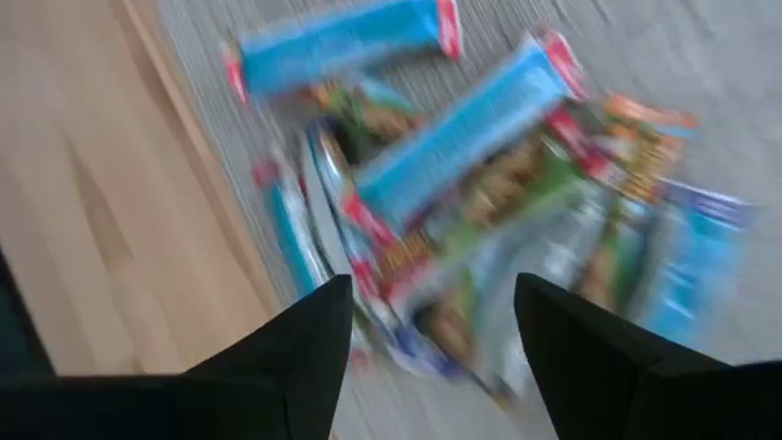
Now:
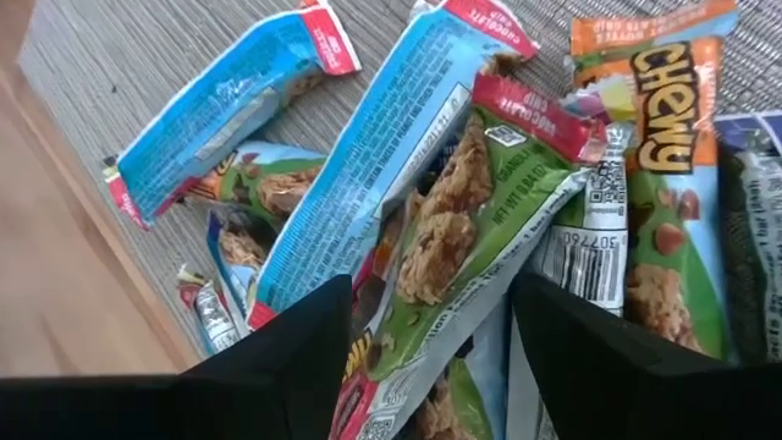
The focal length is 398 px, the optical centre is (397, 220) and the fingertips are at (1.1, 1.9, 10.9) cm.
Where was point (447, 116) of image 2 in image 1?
[523, 123]
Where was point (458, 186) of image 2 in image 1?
[523, 170]
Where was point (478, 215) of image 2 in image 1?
[528, 188]
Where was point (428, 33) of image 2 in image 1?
[530, 64]
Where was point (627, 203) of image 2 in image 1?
[604, 207]
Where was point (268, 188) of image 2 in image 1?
[373, 117]
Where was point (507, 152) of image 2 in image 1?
[555, 159]
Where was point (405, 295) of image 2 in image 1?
[470, 219]
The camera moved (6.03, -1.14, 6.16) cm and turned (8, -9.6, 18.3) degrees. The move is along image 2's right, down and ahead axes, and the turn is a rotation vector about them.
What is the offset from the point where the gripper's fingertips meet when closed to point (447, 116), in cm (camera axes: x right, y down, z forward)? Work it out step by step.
Same point in image 1: (523, 123)
Lens distortion: small
Corrected for the turn = (523, 123) rotated by (-8, 9.6, -18.3) degrees = (564, 129)
Disparity in x = 564 - 447 = 117 px
Pixels from centre = 564 - 397 = 167 px
Depth = (focal length · move right - pixels from centre · move ahead) / disparity = (398 · 6.03 - 167 · 6.16) / 117 = (2399.94 - 1028.72) / 117 = 1371.22 / 117 = 11.7 cm
Right of the camera = (x - centre x) · depth / focal length = (447 - 397) · 11.7 / 398 = 1.5 cm
Down from the camera = (y - centre y) · depth / focal length = (116 - 220) · 11.7 / 398 = -3.1 cm
From the fingertips = (right, down, depth) - fingertips = (1.5, -3.1, 11.7) - (1.1, 1.9, 10.9) = (0.4, -5.0, 0.8) cm
Between the fingers? no
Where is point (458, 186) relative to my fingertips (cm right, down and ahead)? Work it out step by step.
Same point in image 1: (523, 170)
Lens distortion: small
Corrected for the turn = (523, 170) rotated by (-8, 9.6, -18.3) degrees = (583, 174)
Disparity in x = 583 - 458 = 125 px
Pixels from centre = 583 - 397 = 186 px
Depth = (focal length · move right - pixels from centre · move ahead) / disparity = (398 · 6.03 - 186 · 6.16) / 125 = (2399.94 - 1145.76) / 125 = 1254.18 / 125 = 10.0 cm
Right of the camera = (x - centre x) · depth / focal length = (458 - 397) · 10.0 / 398 = 1.5 cm
Down from the camera = (y - centre y) · depth / focal length = (186 - 220) · 10.0 / 398 = -0.9 cm
From the fingertips = (right, down, depth) - fingertips = (1.5, -0.9, 10.0) - (1.1, 1.9, 10.9) = (0.4, -2.8, -0.9) cm
Between the fingers? no
